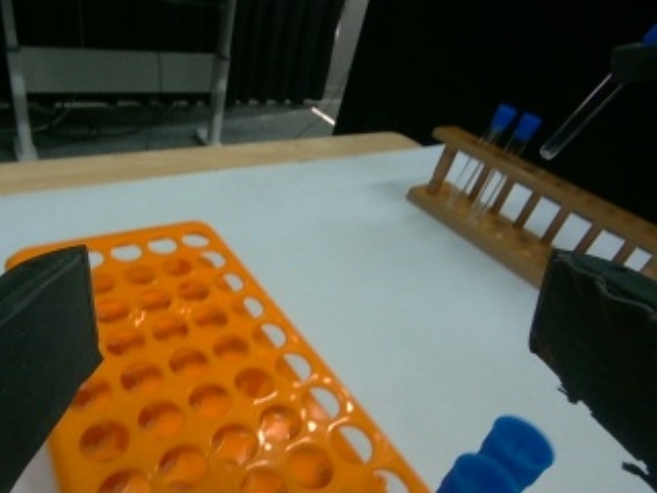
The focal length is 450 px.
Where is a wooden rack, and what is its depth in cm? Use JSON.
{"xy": [520, 247], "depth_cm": 43.5}
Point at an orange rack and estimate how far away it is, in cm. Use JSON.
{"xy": [214, 409], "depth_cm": 19.2}
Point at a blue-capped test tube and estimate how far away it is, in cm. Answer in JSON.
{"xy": [506, 114], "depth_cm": 41.0}
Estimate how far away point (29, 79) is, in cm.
151.6
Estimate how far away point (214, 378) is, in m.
0.202
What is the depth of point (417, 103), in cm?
130.1
